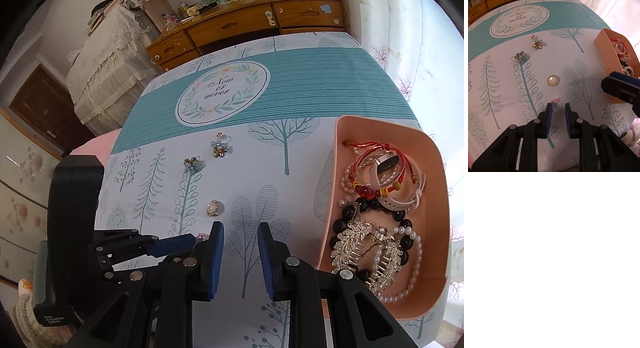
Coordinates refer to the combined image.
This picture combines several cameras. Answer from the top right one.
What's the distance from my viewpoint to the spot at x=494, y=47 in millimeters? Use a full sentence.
The z-distance from the camera to the spot at x=494, y=47 is 145 mm.

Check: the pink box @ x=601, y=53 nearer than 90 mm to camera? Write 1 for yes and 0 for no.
0

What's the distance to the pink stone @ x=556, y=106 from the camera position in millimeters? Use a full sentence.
The pink stone @ x=556, y=106 appears at a camera distance of 135 mm.

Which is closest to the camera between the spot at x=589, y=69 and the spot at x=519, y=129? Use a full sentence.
For the spot at x=589, y=69 versus the spot at x=519, y=129, closer to the camera is the spot at x=519, y=129.

